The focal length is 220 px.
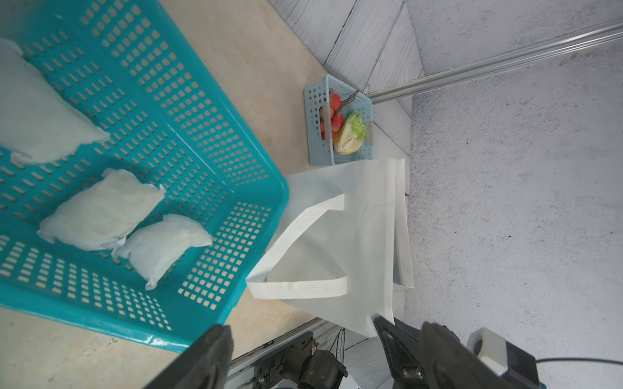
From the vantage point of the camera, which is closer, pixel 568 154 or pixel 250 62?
pixel 250 62

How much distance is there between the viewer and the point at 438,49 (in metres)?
0.60

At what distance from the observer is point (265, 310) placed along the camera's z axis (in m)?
0.49

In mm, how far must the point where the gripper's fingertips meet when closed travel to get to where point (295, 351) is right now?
511

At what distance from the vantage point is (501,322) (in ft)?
2.12

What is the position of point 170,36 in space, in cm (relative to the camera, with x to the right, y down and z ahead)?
(-15.3, -16.4, 22.5)

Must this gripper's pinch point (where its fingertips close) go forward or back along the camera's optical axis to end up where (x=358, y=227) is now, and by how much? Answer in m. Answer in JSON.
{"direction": "forward", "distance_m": 0.202}

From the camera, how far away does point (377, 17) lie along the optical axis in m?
0.51

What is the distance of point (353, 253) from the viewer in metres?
0.30

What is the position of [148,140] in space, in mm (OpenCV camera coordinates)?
(-237, -85, 301)

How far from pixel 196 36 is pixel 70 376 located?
18.14 inches

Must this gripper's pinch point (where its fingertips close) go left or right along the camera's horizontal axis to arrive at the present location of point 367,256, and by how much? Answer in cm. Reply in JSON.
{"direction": "right", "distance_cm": 6.3}

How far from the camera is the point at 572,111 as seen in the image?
553 millimetres

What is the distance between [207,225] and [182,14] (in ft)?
1.02

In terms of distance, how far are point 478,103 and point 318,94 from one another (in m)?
0.50

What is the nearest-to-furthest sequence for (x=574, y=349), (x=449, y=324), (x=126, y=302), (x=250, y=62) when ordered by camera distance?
(x=126, y=302)
(x=250, y=62)
(x=574, y=349)
(x=449, y=324)

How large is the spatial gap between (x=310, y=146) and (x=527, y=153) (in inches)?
23.52

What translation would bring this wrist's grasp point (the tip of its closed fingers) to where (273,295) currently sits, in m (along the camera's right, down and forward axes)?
(-0.061, 0.060, 0.193)

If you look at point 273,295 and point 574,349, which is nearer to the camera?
point 273,295

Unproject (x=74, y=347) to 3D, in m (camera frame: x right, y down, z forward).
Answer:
(-0.282, 0.151, 0.250)

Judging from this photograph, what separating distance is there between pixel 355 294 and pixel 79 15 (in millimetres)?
436

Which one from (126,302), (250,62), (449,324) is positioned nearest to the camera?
(126,302)

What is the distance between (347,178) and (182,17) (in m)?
0.35

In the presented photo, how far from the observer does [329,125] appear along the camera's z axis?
1.761ft

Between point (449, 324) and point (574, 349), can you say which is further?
point (449, 324)

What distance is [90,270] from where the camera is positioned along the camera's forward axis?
0.815 feet

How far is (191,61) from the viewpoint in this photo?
0.24m
